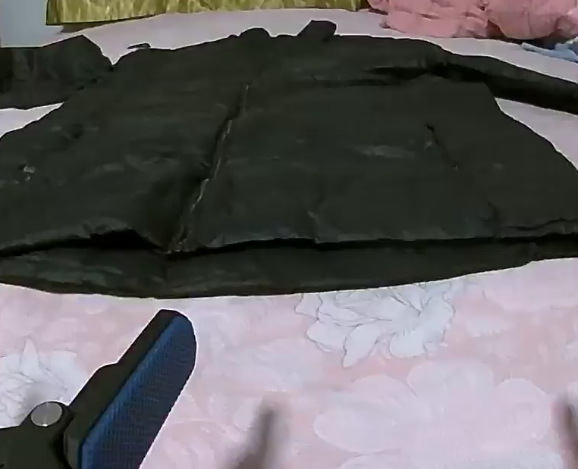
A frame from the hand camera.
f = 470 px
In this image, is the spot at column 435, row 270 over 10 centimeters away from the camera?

Yes

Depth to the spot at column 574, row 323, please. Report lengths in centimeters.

18.5 centimeters

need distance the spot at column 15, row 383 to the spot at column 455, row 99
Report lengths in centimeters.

47.0 centimeters

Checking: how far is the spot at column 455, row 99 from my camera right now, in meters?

0.465 meters

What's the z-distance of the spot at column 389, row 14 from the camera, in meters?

1.135 meters

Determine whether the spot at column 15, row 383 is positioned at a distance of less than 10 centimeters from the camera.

No

